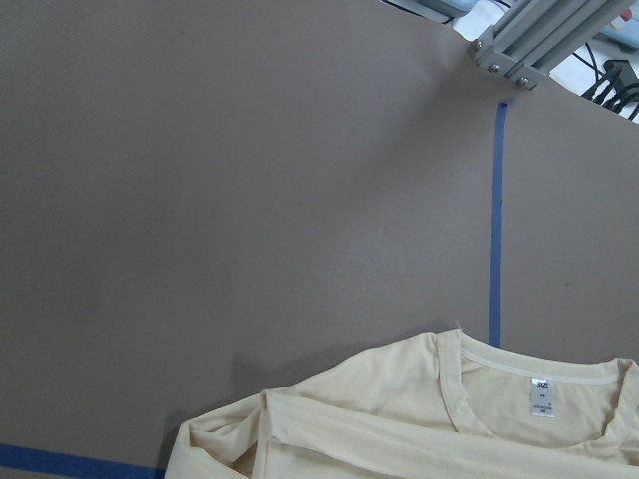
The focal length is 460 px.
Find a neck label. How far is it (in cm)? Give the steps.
Position in the image: (542, 391)
Edges: (543, 379), (543, 415)
Size in the image = 415 - 379 = 36 px
Real size ≈ 2.6 cm
Distance = focal length * real size / size in the image = 460 * 2.6 / 36 = 33.2 cm
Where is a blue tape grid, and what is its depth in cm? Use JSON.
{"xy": [500, 122], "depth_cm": 42.3}
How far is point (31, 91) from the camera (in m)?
0.285
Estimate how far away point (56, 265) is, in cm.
25.9
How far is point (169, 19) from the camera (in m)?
0.336
